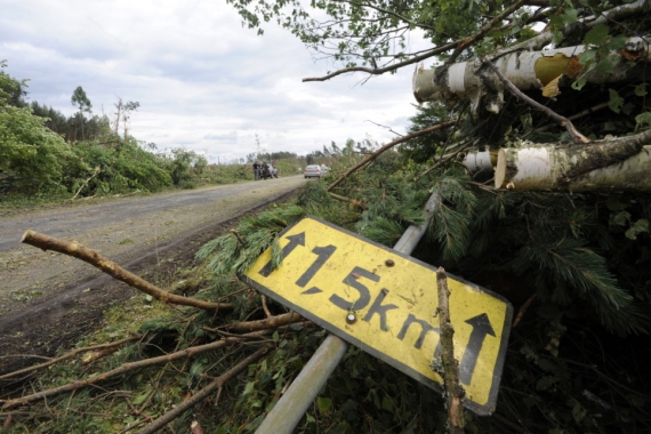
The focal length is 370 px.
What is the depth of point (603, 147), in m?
0.915
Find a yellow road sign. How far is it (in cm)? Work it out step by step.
Position in the image: (388, 306)
Edge pixels: (267, 249), (503, 361)
Apparent size = sqrt((503 - 267)^2 + (361 - 249)^2) = 261 px
Actual size ≈ 68.0 cm
Depth = focal length * actual size / apparent size = 370 * 68.0 / 261 = 96.4 cm
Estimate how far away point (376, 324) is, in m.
0.915
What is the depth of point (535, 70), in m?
1.283
